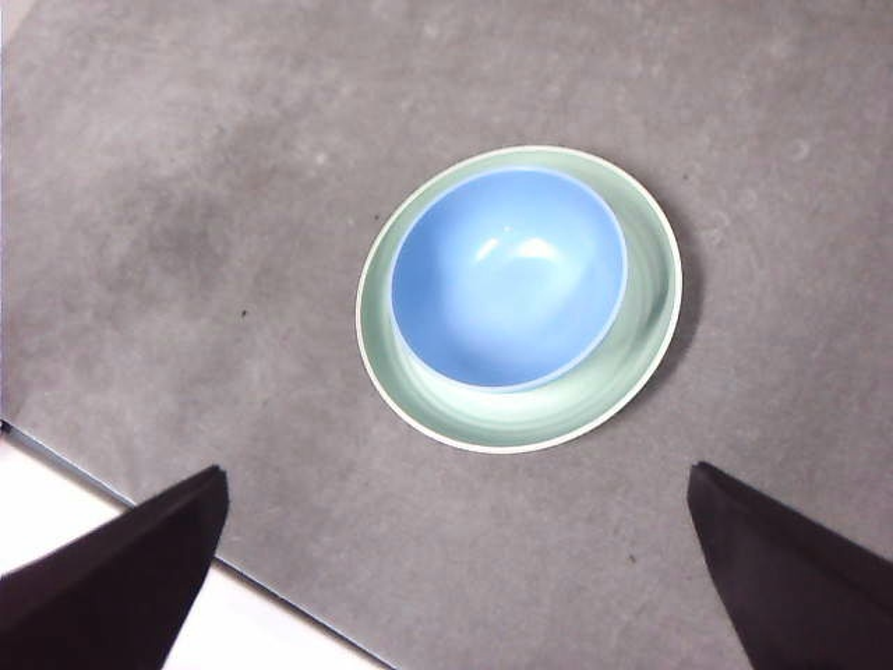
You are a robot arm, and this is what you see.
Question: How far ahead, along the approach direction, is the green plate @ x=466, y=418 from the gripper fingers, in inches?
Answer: Around 9.2in.

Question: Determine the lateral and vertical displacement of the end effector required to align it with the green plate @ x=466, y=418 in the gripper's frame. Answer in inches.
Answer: 0.2in to the right, 4.5in down.

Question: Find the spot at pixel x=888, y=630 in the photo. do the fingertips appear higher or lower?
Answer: Higher.

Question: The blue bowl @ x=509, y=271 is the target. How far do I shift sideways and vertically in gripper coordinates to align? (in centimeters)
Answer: 3.4cm to the right, 3.9cm down.

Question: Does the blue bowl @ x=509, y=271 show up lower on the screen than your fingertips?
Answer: No.

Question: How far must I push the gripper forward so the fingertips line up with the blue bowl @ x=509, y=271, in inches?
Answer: Around 11.5in.

